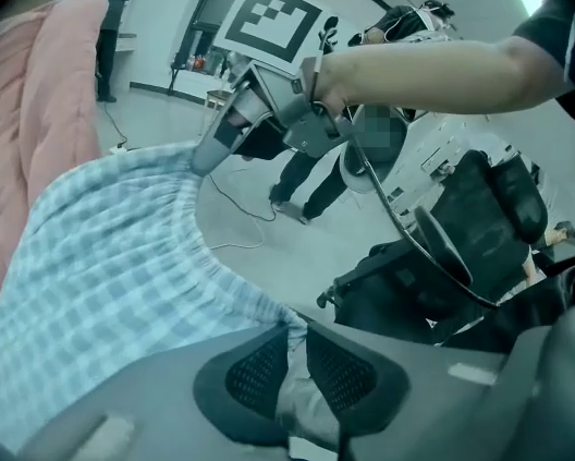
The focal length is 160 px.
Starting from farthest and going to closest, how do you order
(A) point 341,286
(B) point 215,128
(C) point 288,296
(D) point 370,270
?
(C) point 288,296
(A) point 341,286
(D) point 370,270
(B) point 215,128

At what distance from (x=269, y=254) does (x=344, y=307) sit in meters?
0.602

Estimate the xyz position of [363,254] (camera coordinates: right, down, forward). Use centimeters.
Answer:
(70.2, 21.8, 142.6)

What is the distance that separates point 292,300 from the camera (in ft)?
2.739

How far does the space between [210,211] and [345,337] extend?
3.287ft

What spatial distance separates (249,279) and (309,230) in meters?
0.643

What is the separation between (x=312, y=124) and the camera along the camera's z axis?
141 mm

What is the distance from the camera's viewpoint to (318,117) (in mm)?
138

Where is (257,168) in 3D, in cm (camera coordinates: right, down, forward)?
(-27.4, -56.9, 145.5)

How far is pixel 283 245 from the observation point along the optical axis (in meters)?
1.046

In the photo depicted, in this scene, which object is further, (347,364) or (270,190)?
(270,190)

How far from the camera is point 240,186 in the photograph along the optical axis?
118.8 centimetres

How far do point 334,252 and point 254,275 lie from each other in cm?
69.7

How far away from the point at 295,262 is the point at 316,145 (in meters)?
0.896

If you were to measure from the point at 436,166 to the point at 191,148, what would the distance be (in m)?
3.121

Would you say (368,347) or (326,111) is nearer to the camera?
(368,347)

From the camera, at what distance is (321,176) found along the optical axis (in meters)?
2.048

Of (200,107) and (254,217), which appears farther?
(200,107)

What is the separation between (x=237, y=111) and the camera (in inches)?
4.78

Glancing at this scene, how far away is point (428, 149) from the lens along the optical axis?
1.802 m

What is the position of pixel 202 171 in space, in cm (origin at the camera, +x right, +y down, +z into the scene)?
(-9.0, -6.3, 16.0)

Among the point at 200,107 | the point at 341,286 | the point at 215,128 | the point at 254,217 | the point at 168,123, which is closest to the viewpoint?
the point at 215,128

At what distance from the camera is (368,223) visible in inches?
74.11
